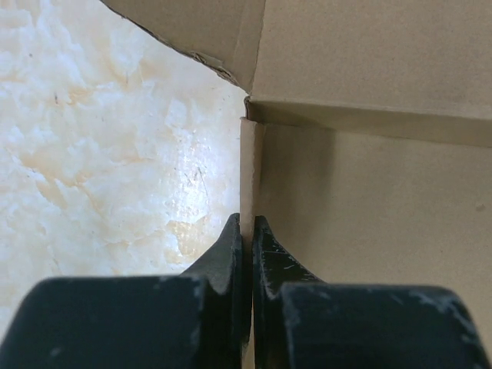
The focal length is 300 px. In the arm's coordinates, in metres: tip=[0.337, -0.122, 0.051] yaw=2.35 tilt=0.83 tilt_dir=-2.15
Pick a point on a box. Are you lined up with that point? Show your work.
Box: at (383, 207)
Where the gripper would land if it went straight down: (262, 214)
Offset right in the picture ≈ 0.066 m
Offset up in the picture ≈ 0.006 m
Picture right, in the arm's axes = (cos(yaw), sin(yaw)) = (cos(2.35), sin(2.35)) = (-0.703, 0.711)
Picture up, in the arm's axes = (-sin(yaw), cos(yaw)) = (-0.711, -0.703)
Move = offset right · picture right + offset up · picture up = 0.066 · (-0.703, 0.711) + 0.006 · (-0.711, -0.703) = (-0.051, 0.043) m
New position = tip + move = (0.337, -0.122) + (-0.051, 0.043) = (0.286, -0.079) m
Distance to move = √((-0.051)² + 0.043²) = 0.067 m
Lined up (within 0.02 m)? 0.067 ≥ 0.02, so no
